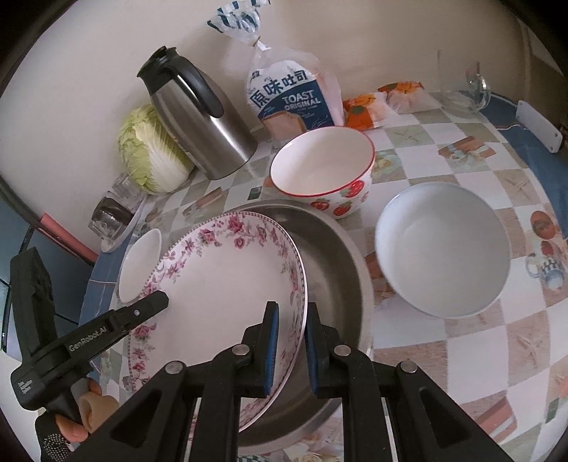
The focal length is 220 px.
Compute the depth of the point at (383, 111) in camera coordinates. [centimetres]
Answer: about 25.9 centimetres
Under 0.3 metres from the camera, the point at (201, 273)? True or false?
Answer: true
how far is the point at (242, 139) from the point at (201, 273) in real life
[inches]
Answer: about 11.0 inches
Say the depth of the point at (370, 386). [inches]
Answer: about 2.2 inches
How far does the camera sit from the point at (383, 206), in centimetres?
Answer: about 22.1 centimetres
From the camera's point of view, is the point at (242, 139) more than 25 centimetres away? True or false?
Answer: true
